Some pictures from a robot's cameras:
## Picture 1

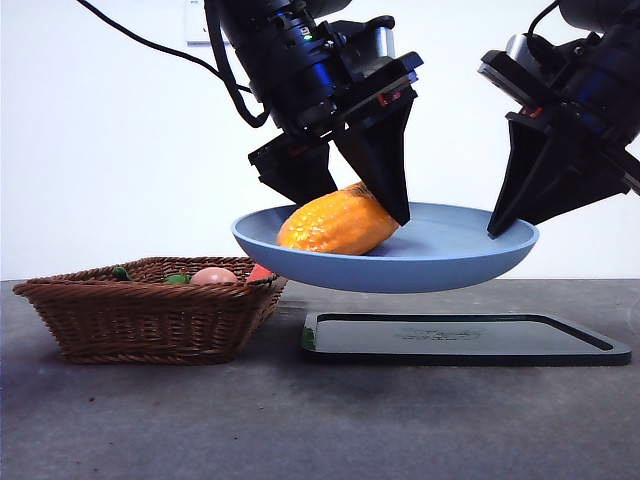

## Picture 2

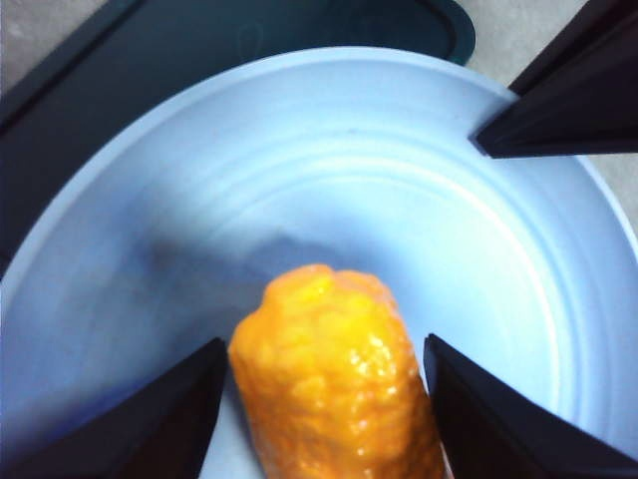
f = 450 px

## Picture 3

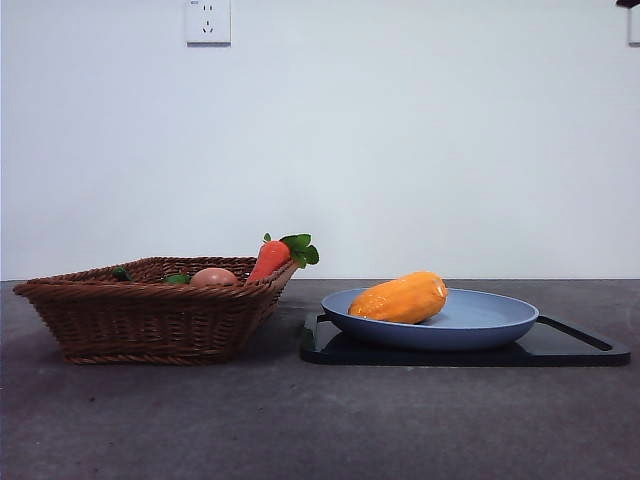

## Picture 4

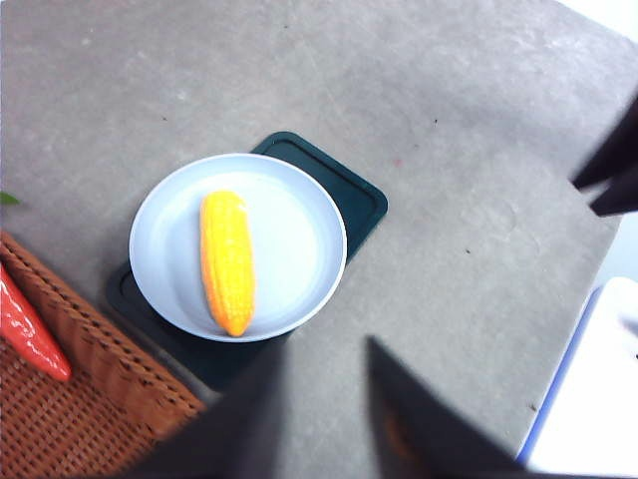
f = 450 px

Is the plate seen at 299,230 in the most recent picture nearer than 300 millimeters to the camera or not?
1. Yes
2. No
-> 2
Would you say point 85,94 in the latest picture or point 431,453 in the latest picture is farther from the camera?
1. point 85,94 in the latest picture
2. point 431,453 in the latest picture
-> 1
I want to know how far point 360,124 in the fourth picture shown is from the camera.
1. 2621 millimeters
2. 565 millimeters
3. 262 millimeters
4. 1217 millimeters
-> 2
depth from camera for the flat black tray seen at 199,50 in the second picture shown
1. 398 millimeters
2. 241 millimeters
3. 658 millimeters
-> 2
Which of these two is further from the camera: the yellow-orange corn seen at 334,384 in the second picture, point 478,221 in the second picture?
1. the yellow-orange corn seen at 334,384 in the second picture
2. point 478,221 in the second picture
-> 2
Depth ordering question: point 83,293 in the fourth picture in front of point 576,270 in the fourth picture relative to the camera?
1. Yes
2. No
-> 1
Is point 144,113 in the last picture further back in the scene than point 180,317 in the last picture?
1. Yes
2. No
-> 1
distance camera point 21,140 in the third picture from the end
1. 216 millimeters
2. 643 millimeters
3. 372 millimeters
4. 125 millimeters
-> 1
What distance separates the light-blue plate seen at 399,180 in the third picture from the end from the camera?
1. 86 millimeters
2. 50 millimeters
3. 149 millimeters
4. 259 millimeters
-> 3
